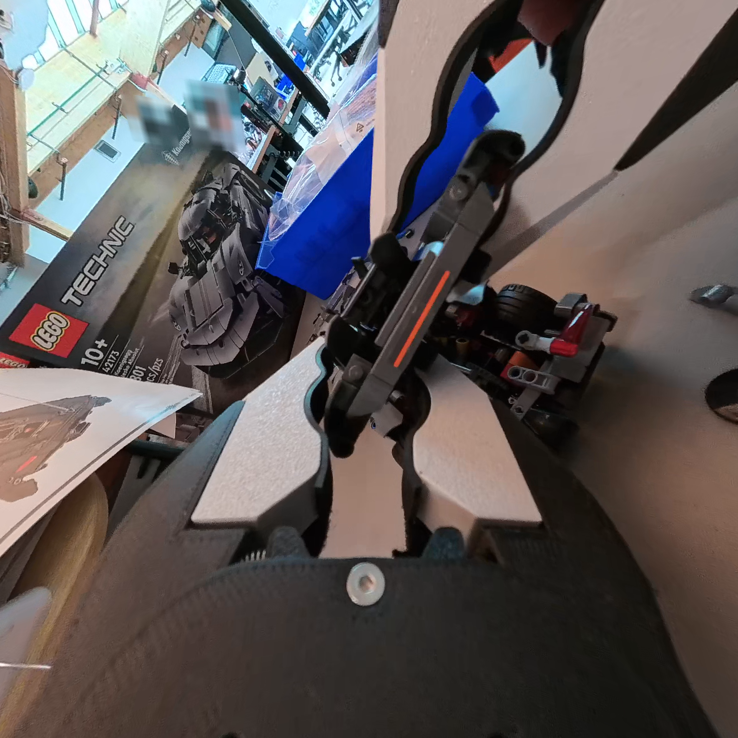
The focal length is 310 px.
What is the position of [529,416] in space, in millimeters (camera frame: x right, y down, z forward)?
(75, 22, 145)

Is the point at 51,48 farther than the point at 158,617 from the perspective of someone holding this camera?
Yes

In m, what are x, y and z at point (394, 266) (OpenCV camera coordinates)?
(0.010, -0.038, 0.115)

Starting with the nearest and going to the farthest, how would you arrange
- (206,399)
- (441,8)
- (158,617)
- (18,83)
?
1. (158,617)
2. (441,8)
3. (206,399)
4. (18,83)

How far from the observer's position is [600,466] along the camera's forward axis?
14.9cm

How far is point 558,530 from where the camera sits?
0.060m

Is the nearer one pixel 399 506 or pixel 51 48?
pixel 399 506

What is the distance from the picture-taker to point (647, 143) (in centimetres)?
7.9

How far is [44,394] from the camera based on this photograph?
21.8 cm

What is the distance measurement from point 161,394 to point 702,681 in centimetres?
31.6

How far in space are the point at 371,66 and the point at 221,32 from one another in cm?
703.6

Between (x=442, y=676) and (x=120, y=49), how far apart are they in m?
8.050

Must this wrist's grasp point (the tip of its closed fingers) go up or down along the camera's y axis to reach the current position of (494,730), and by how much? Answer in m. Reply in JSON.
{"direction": "down", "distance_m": 0.058}

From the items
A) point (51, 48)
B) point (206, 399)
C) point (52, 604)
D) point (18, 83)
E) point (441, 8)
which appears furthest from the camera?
point (51, 48)

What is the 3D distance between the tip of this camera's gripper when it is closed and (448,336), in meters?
0.047

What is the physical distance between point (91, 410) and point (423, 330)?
9.36 inches

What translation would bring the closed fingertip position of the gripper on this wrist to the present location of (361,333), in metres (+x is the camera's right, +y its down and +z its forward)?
(-0.003, 0.003, -0.042)

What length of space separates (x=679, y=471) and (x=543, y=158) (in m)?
0.137

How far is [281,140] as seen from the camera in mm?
2579

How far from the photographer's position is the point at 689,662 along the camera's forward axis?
0.109 m

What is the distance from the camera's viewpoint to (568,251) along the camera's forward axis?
20.7 cm

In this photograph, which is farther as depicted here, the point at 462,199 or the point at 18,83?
the point at 18,83

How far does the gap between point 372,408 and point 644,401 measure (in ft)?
0.468

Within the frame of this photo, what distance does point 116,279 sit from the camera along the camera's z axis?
12.92 inches

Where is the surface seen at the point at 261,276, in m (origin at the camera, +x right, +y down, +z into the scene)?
(-0.158, -0.136, 0.457)

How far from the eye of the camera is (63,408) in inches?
8.15

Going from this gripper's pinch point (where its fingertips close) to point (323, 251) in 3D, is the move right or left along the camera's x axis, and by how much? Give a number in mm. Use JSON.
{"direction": "left", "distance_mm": 55}
